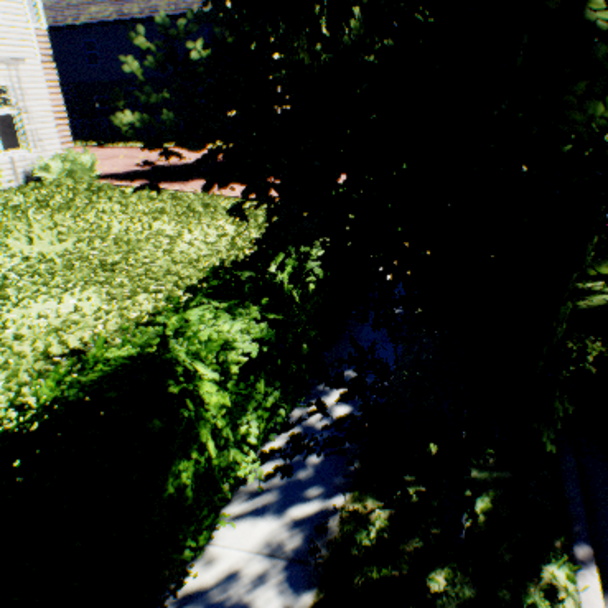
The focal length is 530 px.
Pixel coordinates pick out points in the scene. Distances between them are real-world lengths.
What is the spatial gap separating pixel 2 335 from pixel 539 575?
305 inches

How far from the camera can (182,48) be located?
33.4 metres

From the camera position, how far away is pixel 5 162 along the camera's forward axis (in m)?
15.9

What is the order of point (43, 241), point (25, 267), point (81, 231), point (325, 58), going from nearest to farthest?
point (325, 58), point (25, 267), point (43, 241), point (81, 231)

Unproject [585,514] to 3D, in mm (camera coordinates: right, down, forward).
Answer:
(2497, 1849, 4499)

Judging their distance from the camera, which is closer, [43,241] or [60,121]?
[43,241]

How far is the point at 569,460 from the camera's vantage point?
16.8 feet

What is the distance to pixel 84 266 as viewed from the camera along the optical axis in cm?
1090

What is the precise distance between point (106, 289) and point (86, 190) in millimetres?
7000

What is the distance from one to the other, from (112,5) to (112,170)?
2055cm

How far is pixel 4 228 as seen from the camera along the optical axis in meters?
12.4

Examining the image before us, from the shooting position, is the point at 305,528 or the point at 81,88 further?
the point at 81,88

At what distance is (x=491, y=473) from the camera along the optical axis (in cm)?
510

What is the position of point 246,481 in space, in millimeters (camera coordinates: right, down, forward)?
(-527, 1723, 5323)

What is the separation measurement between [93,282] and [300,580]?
7340 millimetres

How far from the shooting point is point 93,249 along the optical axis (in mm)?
11840

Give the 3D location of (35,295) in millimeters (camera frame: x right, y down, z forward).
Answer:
(-4489, -174, 9479)

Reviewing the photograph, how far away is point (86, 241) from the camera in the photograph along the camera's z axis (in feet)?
40.7

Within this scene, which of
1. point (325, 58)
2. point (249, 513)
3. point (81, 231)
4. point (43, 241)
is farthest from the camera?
point (81, 231)

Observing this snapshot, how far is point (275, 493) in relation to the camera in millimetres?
5234

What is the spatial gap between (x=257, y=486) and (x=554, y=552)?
2.67 m

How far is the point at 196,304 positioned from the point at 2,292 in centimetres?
556

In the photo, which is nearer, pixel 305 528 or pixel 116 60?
pixel 305 528
